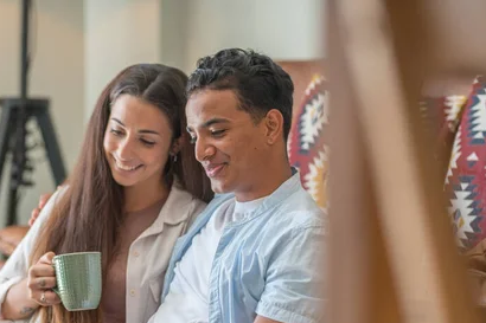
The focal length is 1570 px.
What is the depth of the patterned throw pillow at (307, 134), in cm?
349.0
